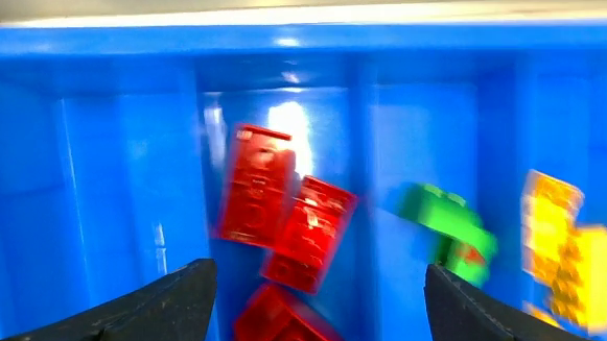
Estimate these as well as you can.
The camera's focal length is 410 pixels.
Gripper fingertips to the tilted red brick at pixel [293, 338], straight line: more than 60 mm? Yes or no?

yes

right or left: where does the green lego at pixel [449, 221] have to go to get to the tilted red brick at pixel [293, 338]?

left

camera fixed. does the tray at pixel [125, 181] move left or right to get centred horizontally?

right

